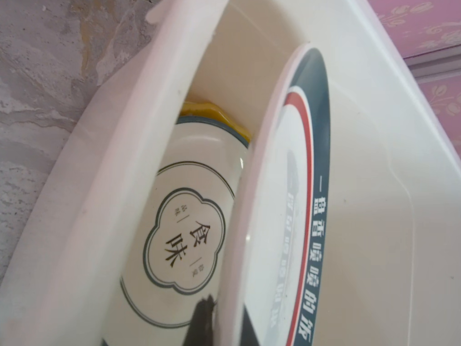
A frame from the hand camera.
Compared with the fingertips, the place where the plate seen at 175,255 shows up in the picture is higher.
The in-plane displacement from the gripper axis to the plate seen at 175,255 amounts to 3.6 centimetres left and 9.2 centimetres down.
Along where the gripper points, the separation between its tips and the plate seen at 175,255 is 11.1 centimetres.
